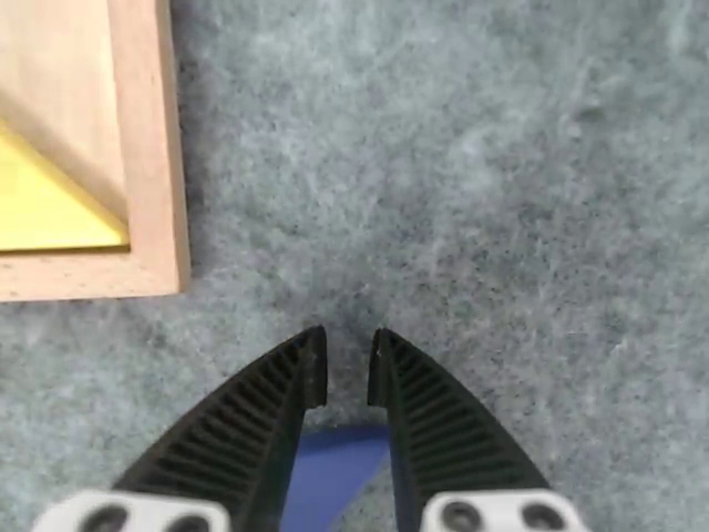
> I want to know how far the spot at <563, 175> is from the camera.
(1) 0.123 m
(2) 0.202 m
(1) 0.123 m
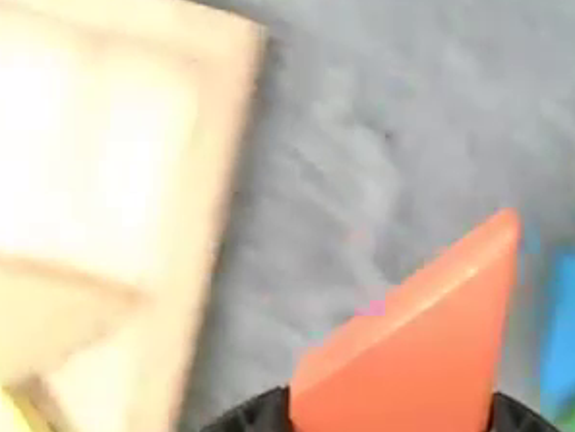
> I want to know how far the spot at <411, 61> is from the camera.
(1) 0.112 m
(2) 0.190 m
(2) 0.190 m
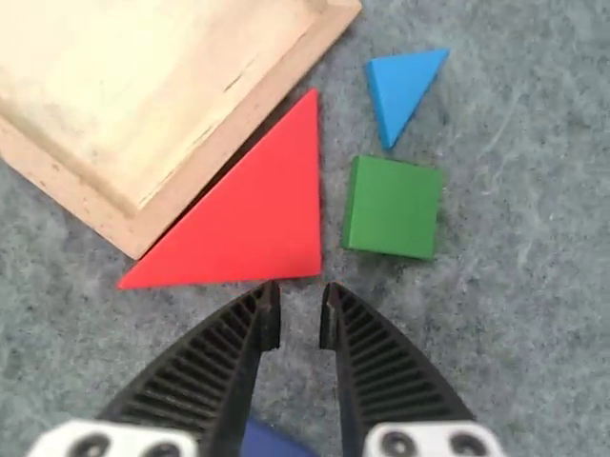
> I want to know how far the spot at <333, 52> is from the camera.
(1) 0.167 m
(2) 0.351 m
(1) 0.167 m
